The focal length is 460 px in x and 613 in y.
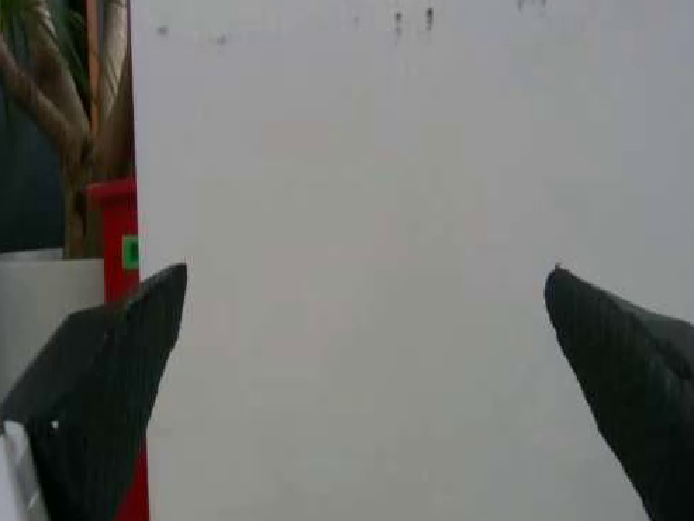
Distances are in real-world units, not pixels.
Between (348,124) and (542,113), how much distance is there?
183 millimetres

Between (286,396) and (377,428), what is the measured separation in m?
0.10

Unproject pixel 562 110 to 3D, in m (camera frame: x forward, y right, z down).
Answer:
(0.434, 0.198, -0.103)

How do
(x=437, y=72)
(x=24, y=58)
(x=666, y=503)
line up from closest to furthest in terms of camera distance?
(x=666, y=503)
(x=437, y=72)
(x=24, y=58)

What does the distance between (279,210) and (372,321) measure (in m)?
0.13

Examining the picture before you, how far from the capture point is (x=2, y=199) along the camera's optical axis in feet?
3.22

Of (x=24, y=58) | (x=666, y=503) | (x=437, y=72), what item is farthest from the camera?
(x=24, y=58)

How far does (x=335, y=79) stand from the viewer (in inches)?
18.35

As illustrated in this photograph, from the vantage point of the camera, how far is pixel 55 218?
1.08 meters

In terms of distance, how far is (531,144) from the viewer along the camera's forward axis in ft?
1.44

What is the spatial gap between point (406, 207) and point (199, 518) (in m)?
0.34

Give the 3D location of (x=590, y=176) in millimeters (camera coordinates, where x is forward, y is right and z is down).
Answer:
(431, 223, -57)

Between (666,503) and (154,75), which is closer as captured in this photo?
(666,503)

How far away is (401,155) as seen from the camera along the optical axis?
0.46 meters

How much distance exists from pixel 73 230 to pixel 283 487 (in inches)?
25.51

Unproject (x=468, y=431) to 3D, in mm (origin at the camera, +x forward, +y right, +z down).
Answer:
(453, 119, 127)

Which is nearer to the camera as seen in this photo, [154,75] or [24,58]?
[154,75]

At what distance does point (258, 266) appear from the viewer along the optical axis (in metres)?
0.48

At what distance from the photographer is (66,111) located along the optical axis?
35.55 inches

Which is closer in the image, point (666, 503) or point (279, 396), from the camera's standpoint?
point (666, 503)

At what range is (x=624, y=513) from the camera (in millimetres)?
433

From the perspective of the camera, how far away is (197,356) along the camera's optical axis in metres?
0.49

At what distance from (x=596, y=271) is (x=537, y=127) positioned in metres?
0.11
